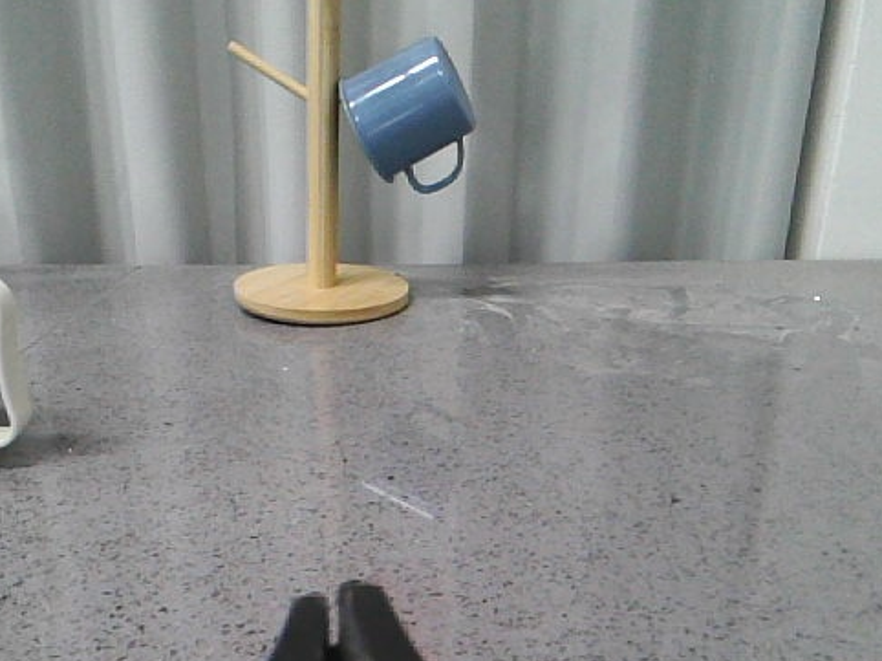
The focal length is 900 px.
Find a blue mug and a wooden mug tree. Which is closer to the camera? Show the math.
Blue mug: pixel (410, 107), depth ≈ 55.3 cm
Wooden mug tree: pixel (311, 293), depth ≈ 62.5 cm
Comparison: 55.3 < 62.5
Closer: blue mug
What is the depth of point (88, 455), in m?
0.411
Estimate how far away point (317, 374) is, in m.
0.510
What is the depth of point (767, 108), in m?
0.717
